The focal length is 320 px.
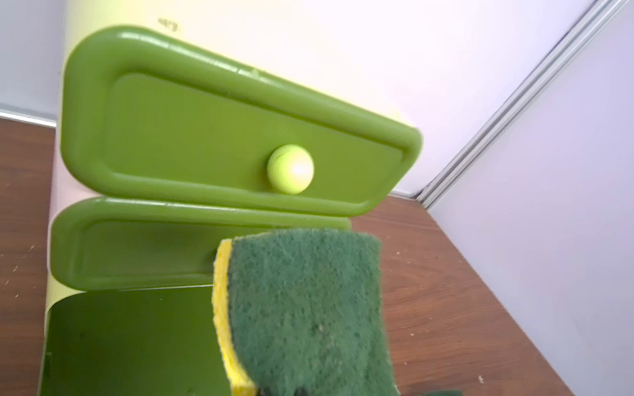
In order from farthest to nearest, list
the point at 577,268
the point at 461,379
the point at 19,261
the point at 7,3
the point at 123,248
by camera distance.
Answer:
the point at 577,268
the point at 461,379
the point at 7,3
the point at 19,261
the point at 123,248

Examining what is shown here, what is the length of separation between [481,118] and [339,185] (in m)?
0.629

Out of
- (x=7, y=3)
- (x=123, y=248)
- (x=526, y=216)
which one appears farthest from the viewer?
(x=526, y=216)

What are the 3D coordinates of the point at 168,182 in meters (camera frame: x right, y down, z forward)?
(-0.070, -0.007, 0.144)

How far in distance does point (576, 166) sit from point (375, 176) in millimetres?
602

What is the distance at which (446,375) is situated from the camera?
434 millimetres

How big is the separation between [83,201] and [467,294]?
2.080ft

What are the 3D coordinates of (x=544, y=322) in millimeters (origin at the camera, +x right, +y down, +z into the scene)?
(412, 214, 651)

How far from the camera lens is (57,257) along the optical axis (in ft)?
0.481

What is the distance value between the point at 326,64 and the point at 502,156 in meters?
0.653

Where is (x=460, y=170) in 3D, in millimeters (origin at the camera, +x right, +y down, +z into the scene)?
(313, -58, 777)

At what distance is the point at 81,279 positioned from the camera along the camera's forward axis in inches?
6.36

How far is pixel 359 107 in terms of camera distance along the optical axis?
17.3 cm

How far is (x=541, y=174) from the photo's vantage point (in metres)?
0.679

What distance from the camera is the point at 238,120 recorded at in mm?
139

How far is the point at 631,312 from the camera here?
0.573 m

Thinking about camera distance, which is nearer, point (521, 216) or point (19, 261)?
point (19, 261)

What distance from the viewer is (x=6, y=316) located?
0.673 ft

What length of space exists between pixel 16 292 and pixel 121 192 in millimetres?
177

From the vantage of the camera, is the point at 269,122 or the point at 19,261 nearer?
the point at 269,122

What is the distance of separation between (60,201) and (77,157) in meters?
0.035

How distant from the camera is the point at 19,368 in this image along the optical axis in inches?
7.51

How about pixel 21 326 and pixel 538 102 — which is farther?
pixel 538 102
